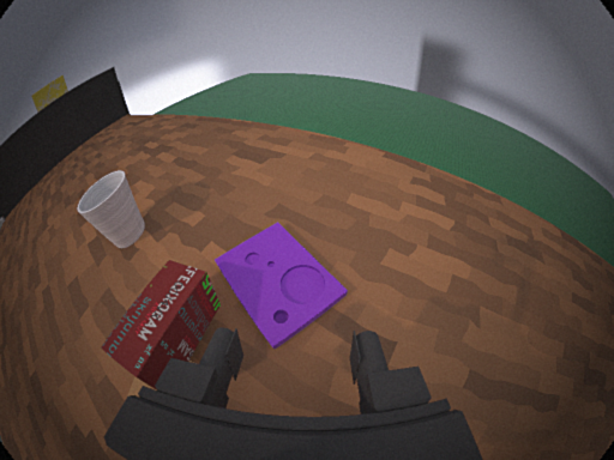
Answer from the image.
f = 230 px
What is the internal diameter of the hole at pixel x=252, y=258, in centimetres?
1.5
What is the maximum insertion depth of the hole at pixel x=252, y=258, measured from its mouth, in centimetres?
0.3
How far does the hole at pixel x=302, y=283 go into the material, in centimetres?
0.4
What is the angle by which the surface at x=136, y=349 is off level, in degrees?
12
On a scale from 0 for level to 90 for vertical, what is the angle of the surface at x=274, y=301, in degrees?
0
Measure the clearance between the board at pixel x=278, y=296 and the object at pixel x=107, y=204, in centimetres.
14.3
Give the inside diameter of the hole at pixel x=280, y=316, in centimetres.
1.3
